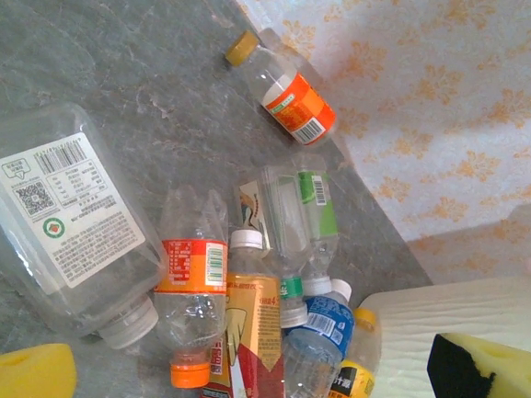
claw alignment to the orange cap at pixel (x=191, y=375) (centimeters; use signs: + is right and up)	[-4.4, -15.3]
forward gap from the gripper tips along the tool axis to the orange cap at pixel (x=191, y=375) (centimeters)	12.4
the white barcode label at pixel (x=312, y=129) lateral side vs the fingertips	right
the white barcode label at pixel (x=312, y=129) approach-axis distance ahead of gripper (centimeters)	37.9
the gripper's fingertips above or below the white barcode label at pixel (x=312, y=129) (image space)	below
